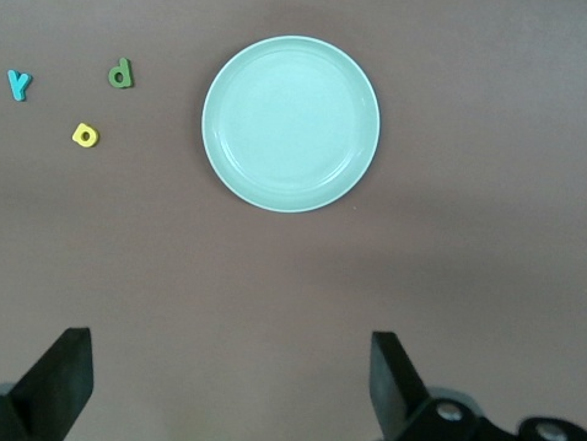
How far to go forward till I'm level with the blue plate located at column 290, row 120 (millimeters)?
Close to 399 mm.

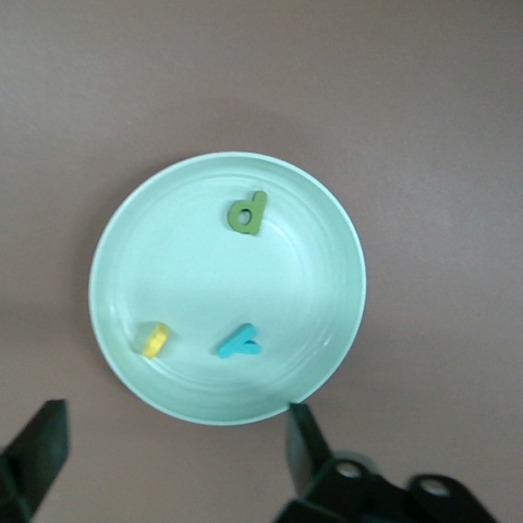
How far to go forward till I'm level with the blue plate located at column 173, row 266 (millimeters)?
Close to 153 mm.

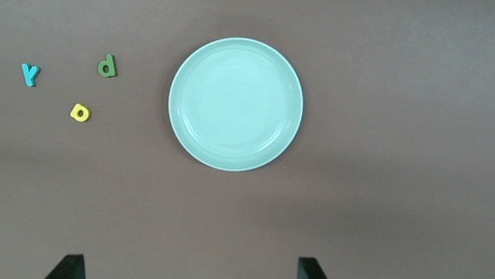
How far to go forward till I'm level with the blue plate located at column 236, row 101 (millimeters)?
Close to 401 mm.

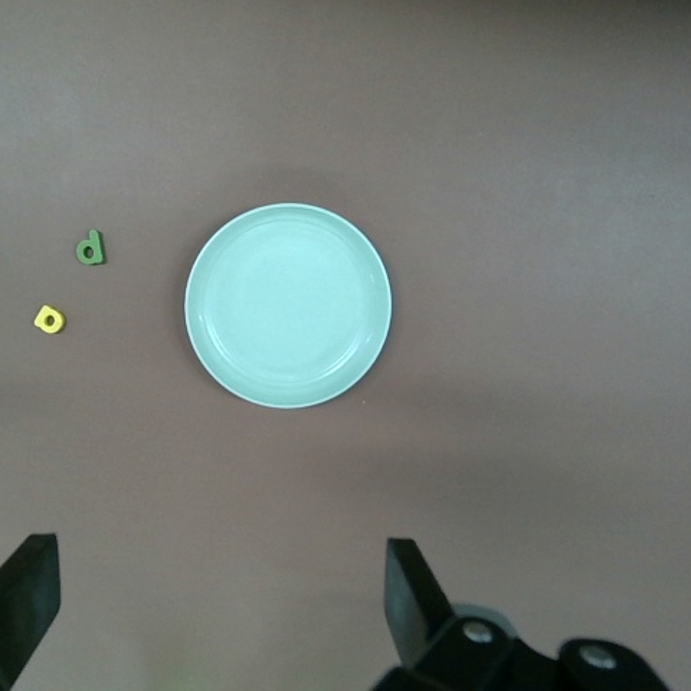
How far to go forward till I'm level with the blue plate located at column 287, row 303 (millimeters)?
Close to 403 mm.

